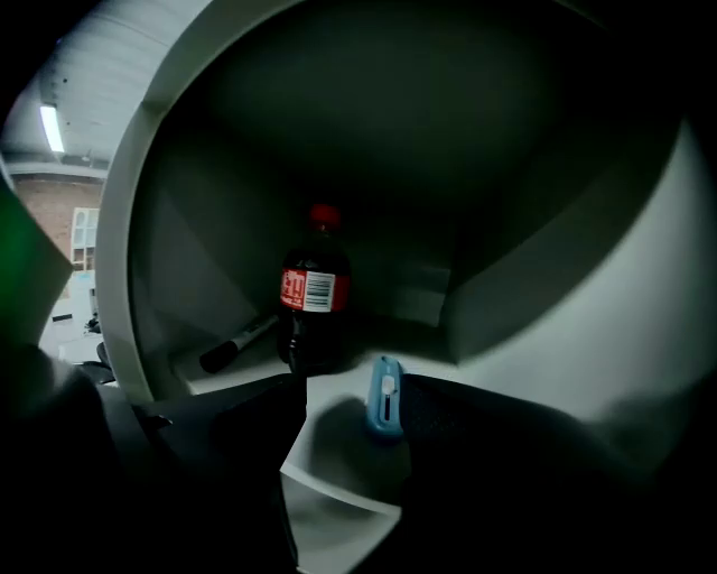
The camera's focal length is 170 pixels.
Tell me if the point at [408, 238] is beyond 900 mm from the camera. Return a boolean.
false
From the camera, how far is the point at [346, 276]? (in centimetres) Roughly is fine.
14 cm
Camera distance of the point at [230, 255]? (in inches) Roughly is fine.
7 in
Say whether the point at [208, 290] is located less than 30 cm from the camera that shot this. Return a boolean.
true
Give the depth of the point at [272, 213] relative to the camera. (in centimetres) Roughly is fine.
21 cm
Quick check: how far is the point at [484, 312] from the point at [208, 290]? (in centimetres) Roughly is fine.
31 cm
